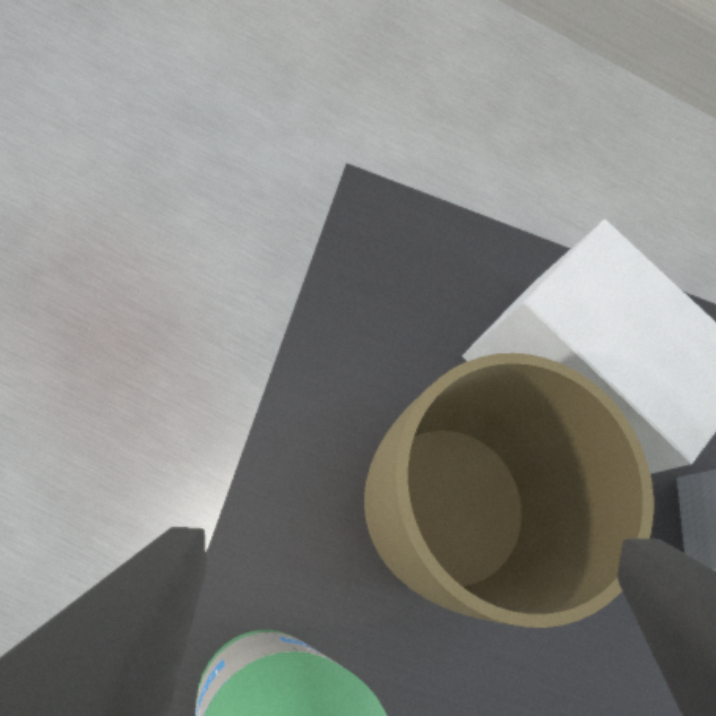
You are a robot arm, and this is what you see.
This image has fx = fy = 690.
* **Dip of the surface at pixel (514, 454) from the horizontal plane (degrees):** 78 deg
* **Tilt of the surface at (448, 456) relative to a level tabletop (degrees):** 0 deg
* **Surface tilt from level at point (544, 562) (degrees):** 83 deg
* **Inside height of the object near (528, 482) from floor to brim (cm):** 7.7 centimeters
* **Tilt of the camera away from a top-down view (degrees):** 22 deg
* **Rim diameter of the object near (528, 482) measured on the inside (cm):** 8.1 centimeters
